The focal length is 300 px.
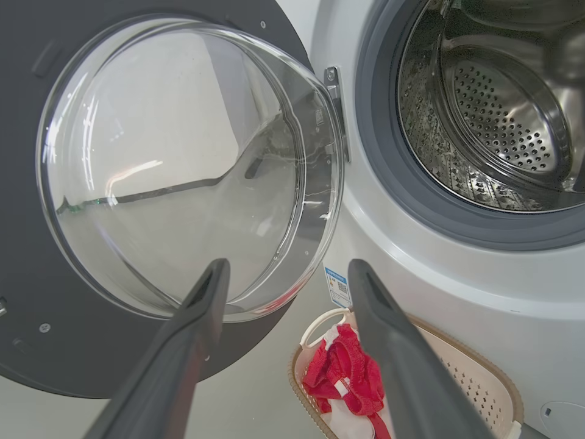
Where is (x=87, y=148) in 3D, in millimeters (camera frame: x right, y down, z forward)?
(-144, -50, 200)

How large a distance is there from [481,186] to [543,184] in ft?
0.394

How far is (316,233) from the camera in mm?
339

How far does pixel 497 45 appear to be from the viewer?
474 millimetres

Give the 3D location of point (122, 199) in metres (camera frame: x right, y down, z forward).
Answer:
(-0.130, -0.016, 0.220)

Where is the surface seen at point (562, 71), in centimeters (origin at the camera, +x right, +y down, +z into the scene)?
(40.7, -22.4, 44.7)

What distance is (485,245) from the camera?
367 millimetres

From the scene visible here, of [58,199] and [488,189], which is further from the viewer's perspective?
[488,189]

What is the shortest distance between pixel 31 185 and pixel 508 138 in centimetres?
69.2

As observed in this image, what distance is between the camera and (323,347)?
469 millimetres

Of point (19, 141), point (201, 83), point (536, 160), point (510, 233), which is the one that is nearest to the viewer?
point (19, 141)

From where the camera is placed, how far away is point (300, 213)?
13.66 inches

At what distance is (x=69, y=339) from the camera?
208 millimetres

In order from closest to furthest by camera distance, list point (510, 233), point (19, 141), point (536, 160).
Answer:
point (19, 141), point (510, 233), point (536, 160)

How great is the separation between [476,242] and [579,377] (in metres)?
0.177

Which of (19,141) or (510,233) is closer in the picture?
(19,141)

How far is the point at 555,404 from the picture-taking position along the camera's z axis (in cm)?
36.2

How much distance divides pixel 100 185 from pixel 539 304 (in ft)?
1.477

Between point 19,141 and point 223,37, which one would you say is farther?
point 223,37

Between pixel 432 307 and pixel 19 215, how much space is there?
0.493 metres

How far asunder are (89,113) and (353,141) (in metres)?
0.334

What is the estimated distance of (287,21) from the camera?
1.067 ft

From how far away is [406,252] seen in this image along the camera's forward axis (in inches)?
18.36
